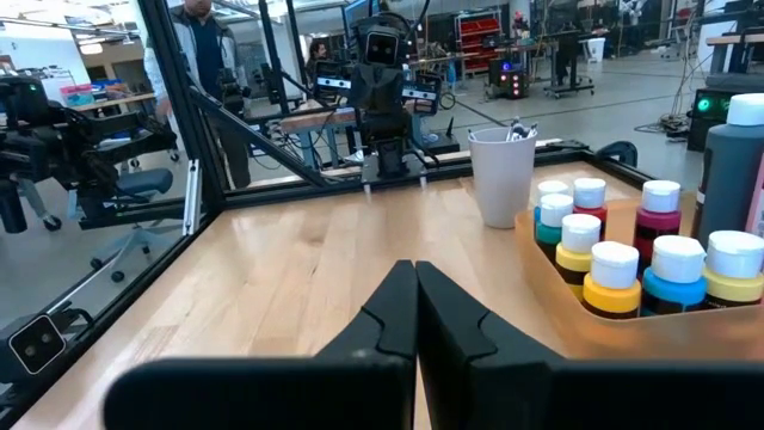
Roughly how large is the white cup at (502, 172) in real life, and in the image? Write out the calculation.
Actual span: about 13.8 cm
Edge pixels: (502, 128), (502, 227)
Span in the image = 227 - 128 = 99 px
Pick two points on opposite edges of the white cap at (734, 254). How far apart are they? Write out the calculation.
Actual span: about 3.0 cm
Edge pixels: (732, 277), (737, 232)
Span in the image = sqrt((737 - 732)^2 + (277 - 232)^2) = 45 px
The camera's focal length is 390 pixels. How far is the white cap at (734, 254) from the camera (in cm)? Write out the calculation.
Distance from the camera = focal length * actual span / span in the image = 390 * 3.0 / 45 = 26.0 cm
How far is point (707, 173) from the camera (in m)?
0.352
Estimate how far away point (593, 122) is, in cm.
419.1
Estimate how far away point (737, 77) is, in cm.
293.1
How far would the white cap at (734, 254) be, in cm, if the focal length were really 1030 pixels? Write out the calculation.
Distance from the camera = focal length * actual span / span in the image = 1030 * 3.0 / 45 = 68.7 cm
